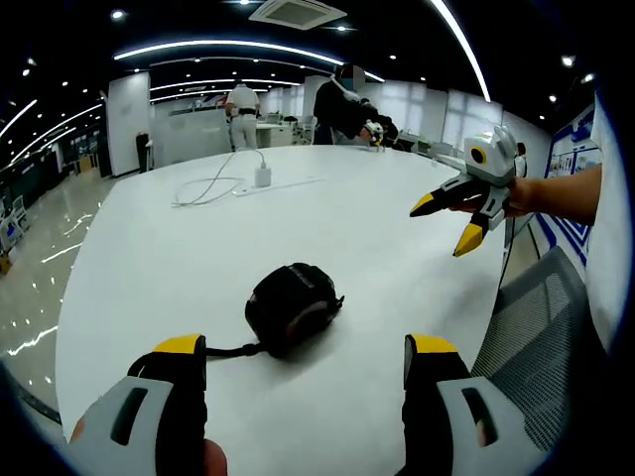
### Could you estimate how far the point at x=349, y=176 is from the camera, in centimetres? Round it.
~73 cm

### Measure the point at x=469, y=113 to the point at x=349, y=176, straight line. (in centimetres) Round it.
~537 cm

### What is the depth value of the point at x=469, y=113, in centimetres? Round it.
~331 cm

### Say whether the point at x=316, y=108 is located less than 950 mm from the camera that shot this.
nope

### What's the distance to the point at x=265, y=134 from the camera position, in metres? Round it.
~2.95 m

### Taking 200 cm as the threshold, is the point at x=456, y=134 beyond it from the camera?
yep

